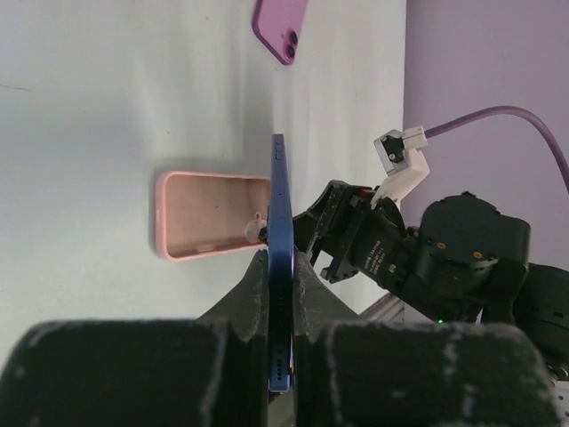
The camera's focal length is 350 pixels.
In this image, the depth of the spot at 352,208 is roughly 31.2 centimeters.
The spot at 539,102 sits 65.3 centimeters from the camera.
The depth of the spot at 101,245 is 24.7 centimeters.
